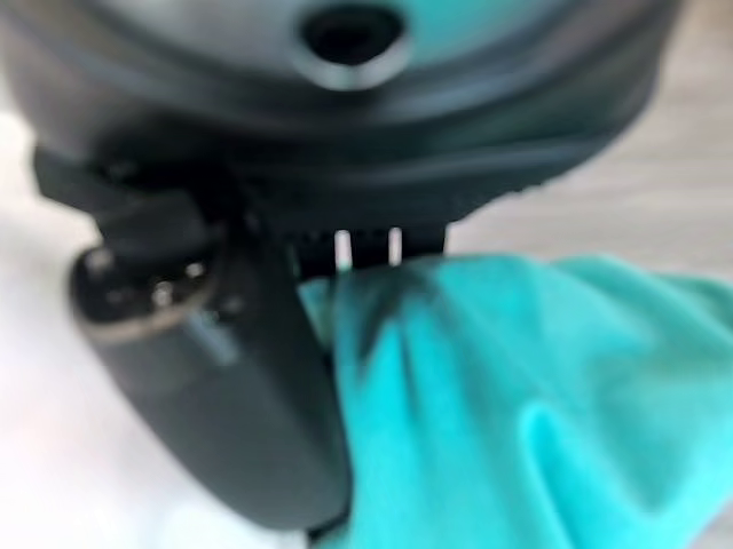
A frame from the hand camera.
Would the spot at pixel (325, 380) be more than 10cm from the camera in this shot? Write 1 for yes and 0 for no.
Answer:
0
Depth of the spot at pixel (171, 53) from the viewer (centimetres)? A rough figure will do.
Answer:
4cm
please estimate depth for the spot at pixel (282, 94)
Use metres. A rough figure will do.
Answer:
0.04m
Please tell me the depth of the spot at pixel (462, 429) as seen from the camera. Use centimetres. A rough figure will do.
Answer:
7cm
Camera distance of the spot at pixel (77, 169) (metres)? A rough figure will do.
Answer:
0.05m
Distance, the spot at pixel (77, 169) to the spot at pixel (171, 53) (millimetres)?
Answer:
25mm
